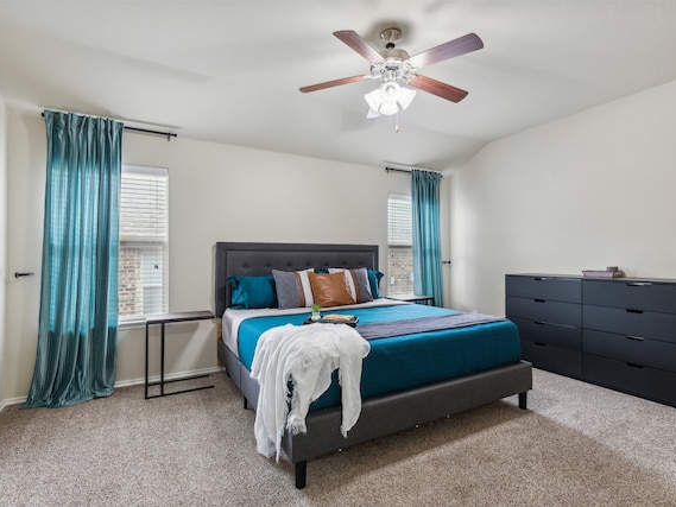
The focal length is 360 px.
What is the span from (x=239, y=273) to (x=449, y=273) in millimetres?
3104

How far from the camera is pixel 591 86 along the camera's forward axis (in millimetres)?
3153

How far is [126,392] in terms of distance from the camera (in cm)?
313

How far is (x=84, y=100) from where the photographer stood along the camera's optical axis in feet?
9.62

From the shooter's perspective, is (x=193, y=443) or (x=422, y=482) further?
(x=193, y=443)

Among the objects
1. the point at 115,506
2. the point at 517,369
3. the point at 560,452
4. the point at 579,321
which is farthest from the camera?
the point at 579,321

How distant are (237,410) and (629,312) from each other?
3.30 meters

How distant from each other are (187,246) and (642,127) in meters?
4.39

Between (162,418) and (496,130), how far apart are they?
440 cm

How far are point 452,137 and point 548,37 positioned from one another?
1.94m

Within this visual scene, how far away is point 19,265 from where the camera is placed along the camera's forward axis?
9.66ft

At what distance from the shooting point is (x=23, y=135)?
2.99 meters

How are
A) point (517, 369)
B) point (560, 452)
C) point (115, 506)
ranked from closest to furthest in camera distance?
point (115, 506), point (560, 452), point (517, 369)

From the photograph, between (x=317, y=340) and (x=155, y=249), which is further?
(x=155, y=249)

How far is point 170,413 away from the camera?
271 centimetres

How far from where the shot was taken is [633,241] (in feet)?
10.8

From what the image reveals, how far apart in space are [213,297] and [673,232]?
13.9 ft

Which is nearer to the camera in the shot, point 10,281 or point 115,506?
point 115,506

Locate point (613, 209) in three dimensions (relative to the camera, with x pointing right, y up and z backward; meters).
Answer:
(2.64, 0.42, -3.45)

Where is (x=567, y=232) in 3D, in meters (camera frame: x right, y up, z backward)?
(2.45, 0.23, -3.84)

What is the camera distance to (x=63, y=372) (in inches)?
115

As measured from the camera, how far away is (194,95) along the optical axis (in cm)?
309

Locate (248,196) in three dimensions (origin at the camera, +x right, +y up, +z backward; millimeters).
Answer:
(-969, 621, -3931)
